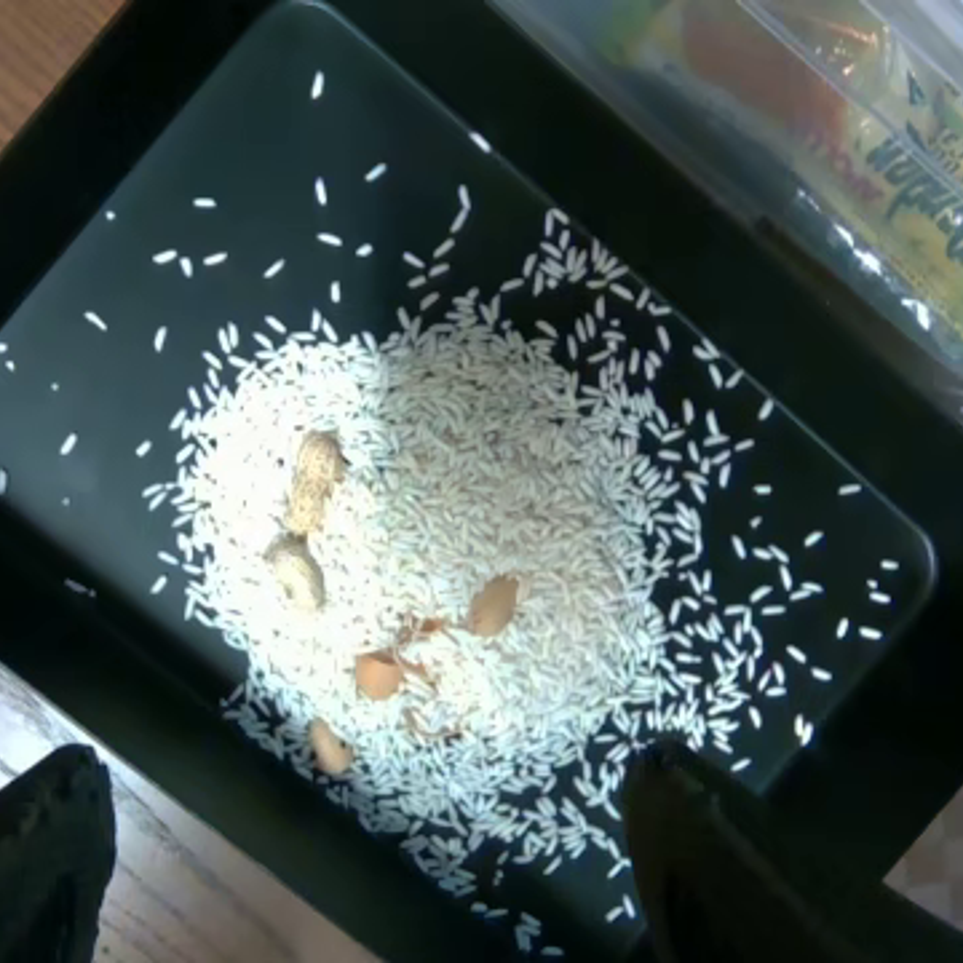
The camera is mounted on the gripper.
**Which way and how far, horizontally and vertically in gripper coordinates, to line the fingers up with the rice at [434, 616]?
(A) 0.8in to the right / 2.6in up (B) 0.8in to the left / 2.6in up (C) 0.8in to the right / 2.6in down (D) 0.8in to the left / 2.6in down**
C

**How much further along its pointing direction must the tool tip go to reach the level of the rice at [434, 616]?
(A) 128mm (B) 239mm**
A

